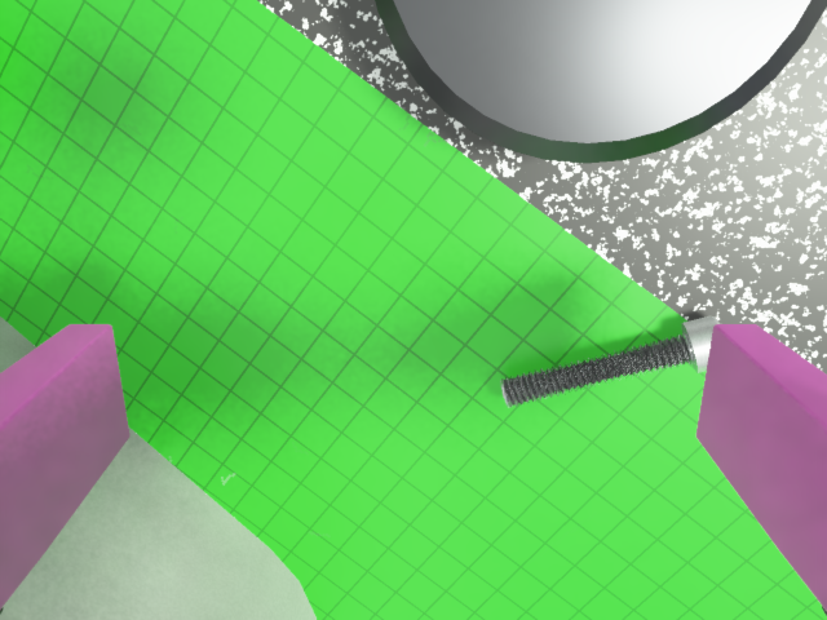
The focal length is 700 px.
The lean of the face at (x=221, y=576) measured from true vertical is 0°.
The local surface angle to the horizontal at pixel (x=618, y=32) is 0°.
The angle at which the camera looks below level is 71°.
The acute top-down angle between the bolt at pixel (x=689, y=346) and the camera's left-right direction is 19°.
